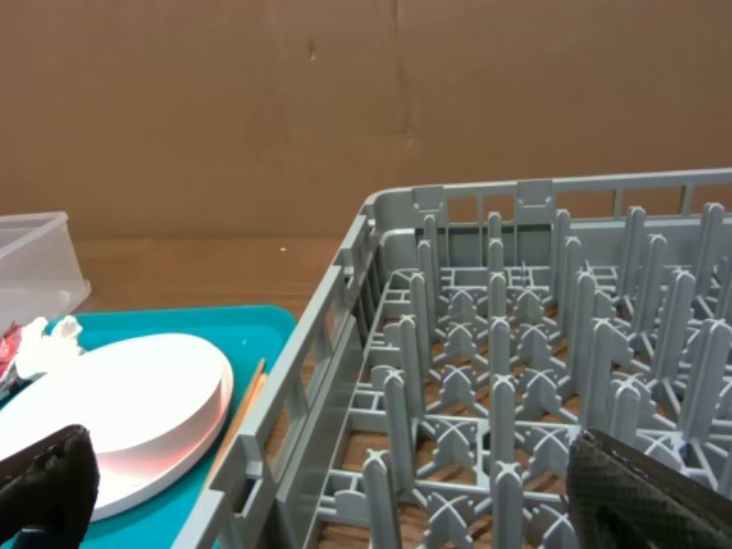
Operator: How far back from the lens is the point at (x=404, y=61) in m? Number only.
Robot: 0.543
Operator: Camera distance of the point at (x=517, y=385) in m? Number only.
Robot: 0.353
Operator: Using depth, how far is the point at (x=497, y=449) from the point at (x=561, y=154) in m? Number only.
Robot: 0.401
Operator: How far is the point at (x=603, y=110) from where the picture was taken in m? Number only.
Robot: 0.520
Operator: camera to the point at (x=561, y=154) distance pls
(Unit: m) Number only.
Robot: 0.550
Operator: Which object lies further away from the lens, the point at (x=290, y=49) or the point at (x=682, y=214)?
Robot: point at (x=290, y=49)
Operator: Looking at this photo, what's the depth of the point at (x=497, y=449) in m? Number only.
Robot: 0.246
